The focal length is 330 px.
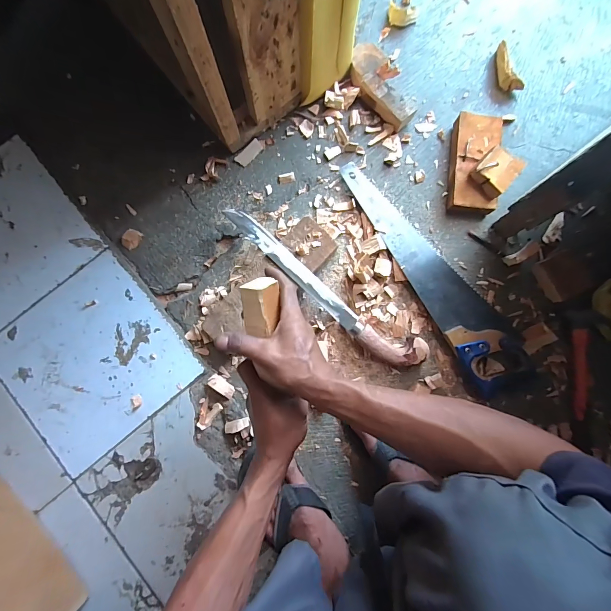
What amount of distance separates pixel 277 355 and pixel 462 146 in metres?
0.515

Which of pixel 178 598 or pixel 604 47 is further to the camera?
pixel 604 47

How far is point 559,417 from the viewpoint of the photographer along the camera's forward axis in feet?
1.876

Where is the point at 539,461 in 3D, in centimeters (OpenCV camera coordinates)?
(20.9, 13.9, 29.5)

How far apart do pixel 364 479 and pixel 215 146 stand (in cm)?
66.1

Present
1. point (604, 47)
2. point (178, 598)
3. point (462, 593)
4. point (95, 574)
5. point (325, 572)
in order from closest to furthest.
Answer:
point (462, 593), point (178, 598), point (325, 572), point (95, 574), point (604, 47)

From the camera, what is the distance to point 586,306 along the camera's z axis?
1.917ft

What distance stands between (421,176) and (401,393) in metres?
0.443

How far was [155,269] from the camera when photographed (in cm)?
61.9

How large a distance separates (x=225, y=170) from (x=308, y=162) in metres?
0.157

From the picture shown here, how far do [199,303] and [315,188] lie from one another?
306 millimetres

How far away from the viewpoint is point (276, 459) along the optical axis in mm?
394

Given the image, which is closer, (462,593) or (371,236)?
(462,593)

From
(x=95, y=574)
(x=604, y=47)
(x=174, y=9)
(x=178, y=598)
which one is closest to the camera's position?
(x=178, y=598)

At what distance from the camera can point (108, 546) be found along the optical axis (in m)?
0.551

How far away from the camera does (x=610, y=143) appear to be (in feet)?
1.221

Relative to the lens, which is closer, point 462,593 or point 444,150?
point 462,593

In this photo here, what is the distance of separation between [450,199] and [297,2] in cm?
38.3

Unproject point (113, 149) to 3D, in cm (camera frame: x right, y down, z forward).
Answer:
(-37.5, -30.4, 64.5)

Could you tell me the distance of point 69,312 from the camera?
0.589m

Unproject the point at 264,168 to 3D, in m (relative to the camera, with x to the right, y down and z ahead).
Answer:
(-0.077, -0.260, 0.627)

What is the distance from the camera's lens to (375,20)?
662mm

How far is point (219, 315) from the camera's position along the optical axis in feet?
1.904
